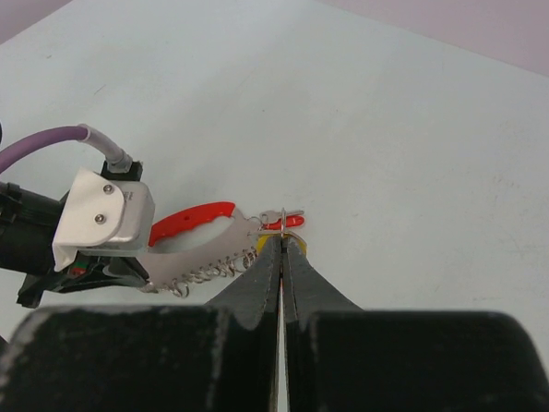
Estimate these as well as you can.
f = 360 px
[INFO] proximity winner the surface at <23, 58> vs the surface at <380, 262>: The surface at <380, 262>
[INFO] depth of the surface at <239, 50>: 23.5 inches
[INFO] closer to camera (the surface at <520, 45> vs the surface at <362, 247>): The surface at <362, 247>
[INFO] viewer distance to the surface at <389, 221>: 16.8 inches
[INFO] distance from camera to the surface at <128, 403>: 1.2 inches
